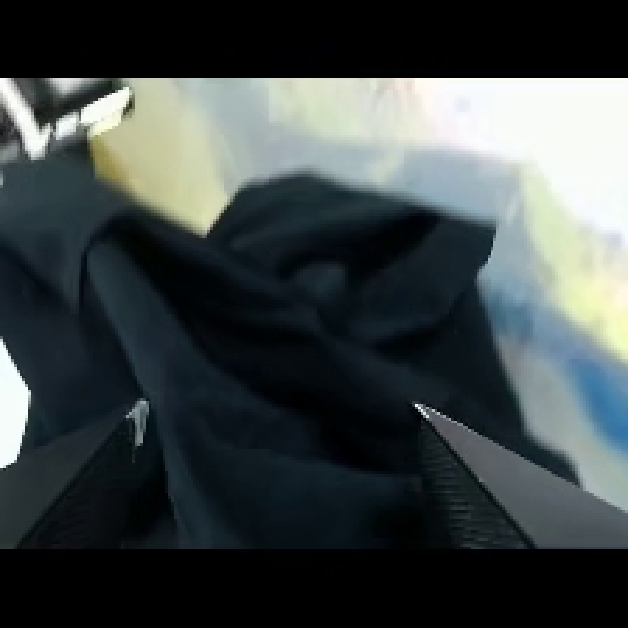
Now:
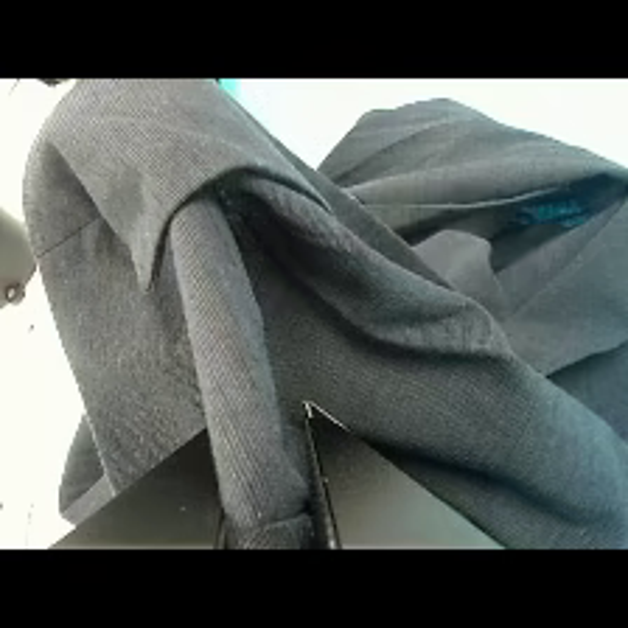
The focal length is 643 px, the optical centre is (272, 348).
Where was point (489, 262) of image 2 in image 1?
[346, 284]
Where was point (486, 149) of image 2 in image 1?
[337, 204]
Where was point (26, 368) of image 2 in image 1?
out of view
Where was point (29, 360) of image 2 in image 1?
out of view
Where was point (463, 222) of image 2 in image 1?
[325, 258]
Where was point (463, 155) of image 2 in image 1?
[321, 210]
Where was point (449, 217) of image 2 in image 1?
[314, 255]
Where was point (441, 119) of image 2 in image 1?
[302, 185]
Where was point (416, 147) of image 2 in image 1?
[284, 207]
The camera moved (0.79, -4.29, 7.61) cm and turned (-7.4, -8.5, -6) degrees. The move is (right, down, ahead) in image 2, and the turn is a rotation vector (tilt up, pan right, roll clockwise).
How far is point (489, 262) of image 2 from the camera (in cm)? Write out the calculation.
Match in image 1: (346, 284)
Lens distortion: small
Corrected for the turn = (346, 284) rotated by (7.4, 8.5, 6) degrees = (459, 209)
Parallax in y = 209 - 262 = -53 px
Pixels from centre = 209 - 348 = -139 px
Depth = (focal length * move down - pixels from centre * move ahead) / parallax = (643 * (-4.29) - (-139) * 7.61) / (-53) = (-2758.47 - (-1057.79)) / (-53) = -1700.68 / (-53) = 32.1 cm
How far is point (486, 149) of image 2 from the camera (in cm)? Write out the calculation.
Match in image 1: (337, 204)
Lens distortion: small
Corrected for the turn = (337, 204) rotated by (7.4, 8.5, 6) degrees = (460, 121)
Parallax in y = 121 - 149 = -28 px
Pixels from centre = 121 - 348 = -227 px
Depth = (focal length * move down - pixels from centre * move ahead) / parallax = (643 * (-4.29) - (-227) * 7.61) / (-28) = (-2758.47 - (-1727.47)) / (-28) = -1031 / (-28) = 36.8 cm
